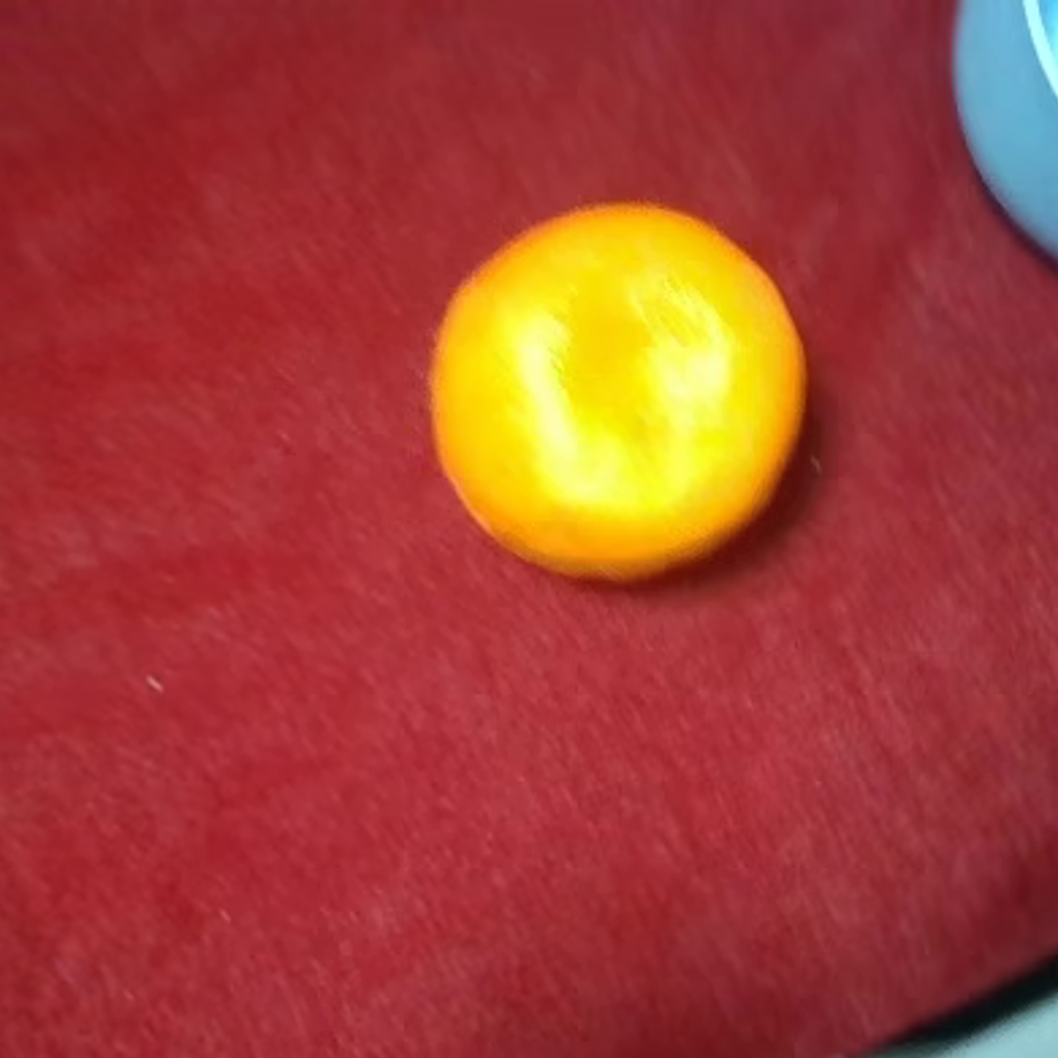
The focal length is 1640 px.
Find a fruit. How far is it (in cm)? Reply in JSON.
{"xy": [619, 389], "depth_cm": 30.8}
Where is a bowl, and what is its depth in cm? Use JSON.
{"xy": [1056, 204], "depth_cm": 34.9}
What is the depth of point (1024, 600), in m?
0.37
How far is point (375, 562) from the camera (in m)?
0.35
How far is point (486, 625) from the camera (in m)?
0.36
